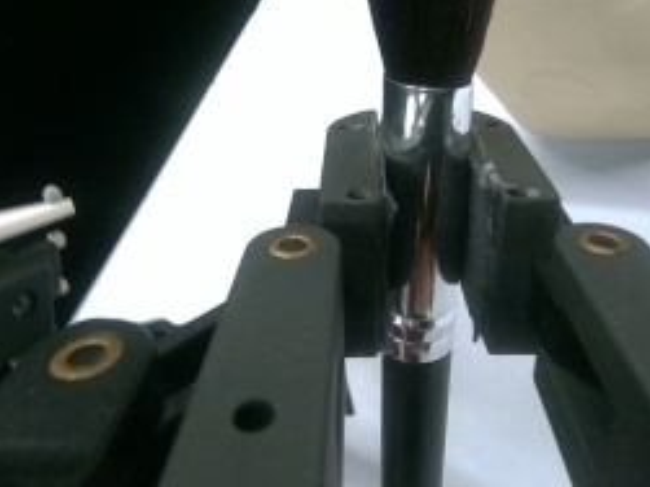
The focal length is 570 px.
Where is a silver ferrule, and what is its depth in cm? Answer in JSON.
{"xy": [425, 112], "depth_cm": 9.0}
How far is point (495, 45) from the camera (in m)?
0.20
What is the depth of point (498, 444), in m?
0.20
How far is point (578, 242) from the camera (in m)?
0.07
